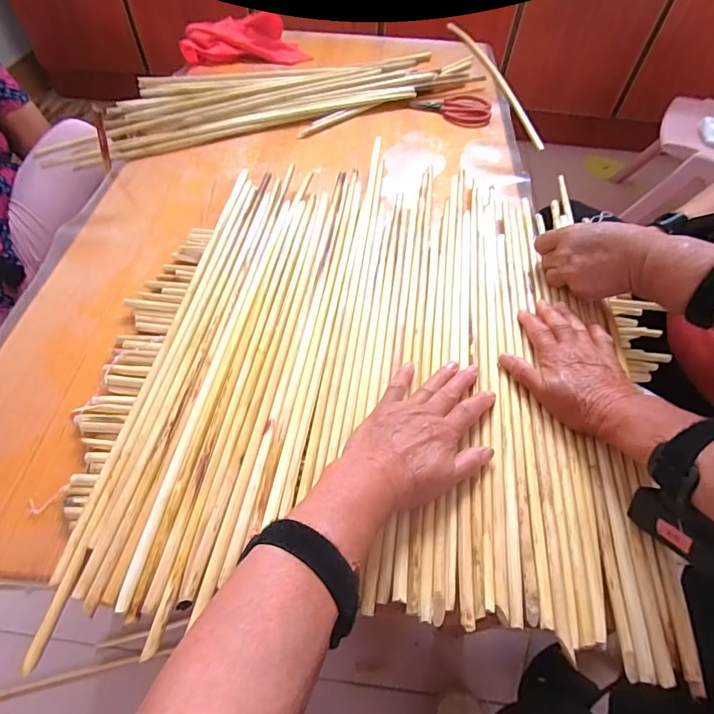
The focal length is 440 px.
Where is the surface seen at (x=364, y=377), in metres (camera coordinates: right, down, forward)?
(0.008, 0.020, 0.421)

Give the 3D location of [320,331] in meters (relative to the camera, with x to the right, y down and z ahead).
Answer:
(-0.038, -0.026, 0.447)

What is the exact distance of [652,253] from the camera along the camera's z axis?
41.6 centimetres

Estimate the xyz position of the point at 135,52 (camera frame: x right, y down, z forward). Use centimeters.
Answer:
(-64.7, -89.0, 128.7)

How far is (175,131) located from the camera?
0.66m

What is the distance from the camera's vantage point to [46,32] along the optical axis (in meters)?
1.23

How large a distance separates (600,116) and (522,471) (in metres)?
1.40

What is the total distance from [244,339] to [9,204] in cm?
57.8

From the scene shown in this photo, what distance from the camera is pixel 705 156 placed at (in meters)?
0.96

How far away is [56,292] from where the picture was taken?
1.593ft

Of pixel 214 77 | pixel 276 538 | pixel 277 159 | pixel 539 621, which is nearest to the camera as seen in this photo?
pixel 276 538

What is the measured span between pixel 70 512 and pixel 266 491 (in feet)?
0.51

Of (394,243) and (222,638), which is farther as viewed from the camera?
(394,243)

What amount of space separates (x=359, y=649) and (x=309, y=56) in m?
1.04

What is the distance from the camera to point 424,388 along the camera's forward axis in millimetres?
398

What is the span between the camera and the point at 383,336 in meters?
0.45

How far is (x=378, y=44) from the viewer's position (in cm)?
91.4

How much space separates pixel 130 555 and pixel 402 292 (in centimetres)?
34.7

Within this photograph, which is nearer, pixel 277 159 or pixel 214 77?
pixel 277 159

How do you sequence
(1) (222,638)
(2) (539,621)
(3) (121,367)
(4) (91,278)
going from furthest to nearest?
(4) (91,278), (3) (121,367), (2) (539,621), (1) (222,638)

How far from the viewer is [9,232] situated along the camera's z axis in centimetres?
70.8

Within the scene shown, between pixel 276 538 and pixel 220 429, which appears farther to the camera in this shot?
pixel 220 429

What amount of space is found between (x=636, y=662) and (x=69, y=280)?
24.49 inches
